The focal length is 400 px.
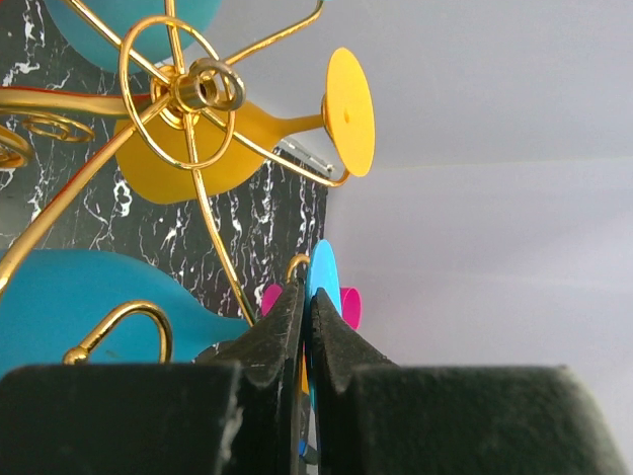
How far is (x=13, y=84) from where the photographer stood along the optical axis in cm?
37.5

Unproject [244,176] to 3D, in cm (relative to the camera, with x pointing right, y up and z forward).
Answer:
(-5.1, 4.3, 27.9)

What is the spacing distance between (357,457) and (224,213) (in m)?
0.632

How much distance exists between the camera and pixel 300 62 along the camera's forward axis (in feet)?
1.816

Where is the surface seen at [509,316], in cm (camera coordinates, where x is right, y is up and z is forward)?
(37.9, -15.5, 77.5)

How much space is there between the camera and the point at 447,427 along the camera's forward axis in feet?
0.098

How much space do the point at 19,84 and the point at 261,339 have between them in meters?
0.438

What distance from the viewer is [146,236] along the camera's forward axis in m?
0.511

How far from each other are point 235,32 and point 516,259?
2.147 ft

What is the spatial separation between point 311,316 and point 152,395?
81 millimetres

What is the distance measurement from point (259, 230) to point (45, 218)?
0.596 meters

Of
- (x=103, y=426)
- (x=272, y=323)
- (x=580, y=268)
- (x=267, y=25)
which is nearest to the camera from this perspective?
(x=103, y=426)

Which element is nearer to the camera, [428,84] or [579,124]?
[428,84]

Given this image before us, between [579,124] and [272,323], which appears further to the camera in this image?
[579,124]

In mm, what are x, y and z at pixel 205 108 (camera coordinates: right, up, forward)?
(-45, 52, 159)

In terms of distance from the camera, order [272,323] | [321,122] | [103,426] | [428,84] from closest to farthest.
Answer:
[103,426] → [272,323] → [321,122] → [428,84]

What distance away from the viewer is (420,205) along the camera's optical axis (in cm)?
91.3

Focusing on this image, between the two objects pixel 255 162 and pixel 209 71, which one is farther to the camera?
pixel 255 162

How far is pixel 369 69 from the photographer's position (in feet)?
1.855

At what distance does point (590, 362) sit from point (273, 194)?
64.5 centimetres

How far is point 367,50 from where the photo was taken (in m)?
0.522

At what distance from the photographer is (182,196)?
0.298 metres

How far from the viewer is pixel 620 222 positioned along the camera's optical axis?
0.718m
